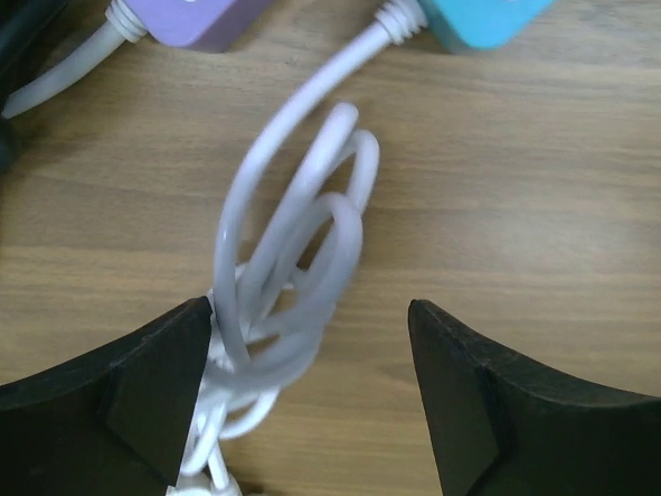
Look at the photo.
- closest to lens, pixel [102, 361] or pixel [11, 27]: pixel [102, 361]
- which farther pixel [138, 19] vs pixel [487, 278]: pixel [487, 278]
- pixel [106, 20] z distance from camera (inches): 6
